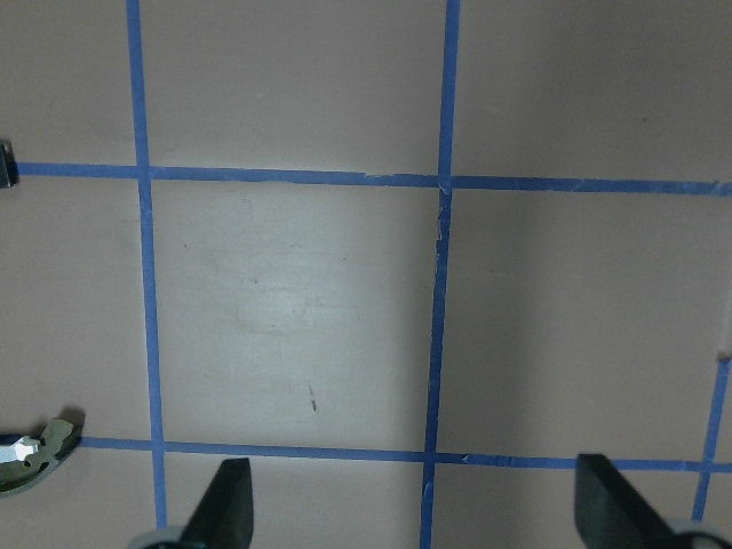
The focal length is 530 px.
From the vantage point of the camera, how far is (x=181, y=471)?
0.48 meters

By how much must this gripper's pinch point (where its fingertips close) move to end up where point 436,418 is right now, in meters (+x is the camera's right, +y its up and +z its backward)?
(0.046, -0.065, -0.299)

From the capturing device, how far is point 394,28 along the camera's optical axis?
1.304 ft

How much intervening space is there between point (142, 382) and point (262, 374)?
0.346ft

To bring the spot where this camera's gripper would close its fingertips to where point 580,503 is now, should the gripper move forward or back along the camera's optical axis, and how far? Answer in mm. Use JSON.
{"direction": "back", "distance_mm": 19}

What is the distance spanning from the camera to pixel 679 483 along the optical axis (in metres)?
0.47

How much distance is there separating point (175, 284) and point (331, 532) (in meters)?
0.26

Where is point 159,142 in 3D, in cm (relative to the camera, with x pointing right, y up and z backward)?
(-16.6, 10.6, -41.9)

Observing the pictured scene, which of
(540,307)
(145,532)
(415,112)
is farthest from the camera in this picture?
(145,532)

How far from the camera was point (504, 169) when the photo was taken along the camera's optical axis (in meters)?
0.42

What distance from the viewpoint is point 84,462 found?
0.48 meters

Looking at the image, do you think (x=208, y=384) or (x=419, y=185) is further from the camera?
(x=208, y=384)

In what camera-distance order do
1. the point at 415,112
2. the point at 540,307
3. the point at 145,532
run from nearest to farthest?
the point at 415,112 < the point at 540,307 < the point at 145,532

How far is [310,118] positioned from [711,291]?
0.35 metres

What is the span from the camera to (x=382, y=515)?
47.9 centimetres

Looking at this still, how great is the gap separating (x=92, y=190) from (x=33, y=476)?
25.1cm

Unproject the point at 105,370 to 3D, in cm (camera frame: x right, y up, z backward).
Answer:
(-22.8, -8.1, -45.9)

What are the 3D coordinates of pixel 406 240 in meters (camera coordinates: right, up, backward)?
(0.030, 0.029, -0.429)

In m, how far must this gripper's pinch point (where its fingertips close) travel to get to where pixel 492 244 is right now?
0.29

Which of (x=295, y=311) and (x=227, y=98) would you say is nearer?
(x=227, y=98)

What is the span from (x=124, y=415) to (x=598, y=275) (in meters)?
0.42

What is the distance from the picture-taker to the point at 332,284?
17.26 inches

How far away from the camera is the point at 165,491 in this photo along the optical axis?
1.579ft

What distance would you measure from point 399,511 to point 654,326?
0.27 metres

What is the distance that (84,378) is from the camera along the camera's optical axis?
461 millimetres

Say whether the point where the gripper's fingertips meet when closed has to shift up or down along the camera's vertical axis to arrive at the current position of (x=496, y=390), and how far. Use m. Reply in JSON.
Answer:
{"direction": "down", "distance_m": 0.040}
